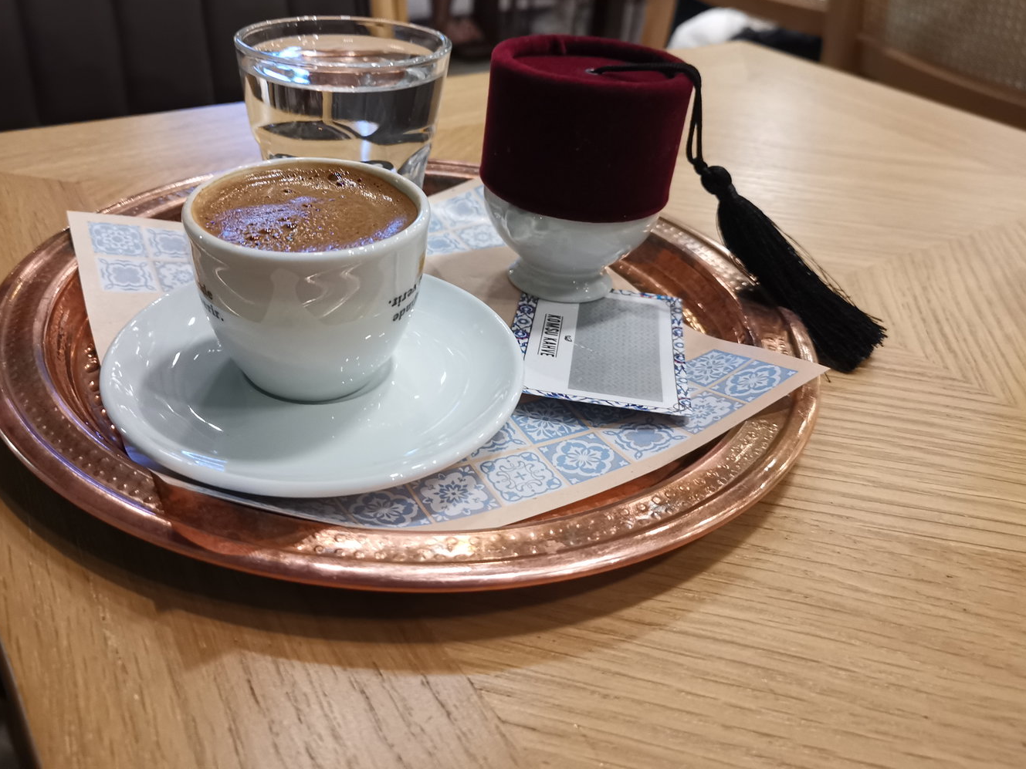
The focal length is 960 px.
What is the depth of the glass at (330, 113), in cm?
37.3
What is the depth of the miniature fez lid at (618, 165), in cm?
34.4
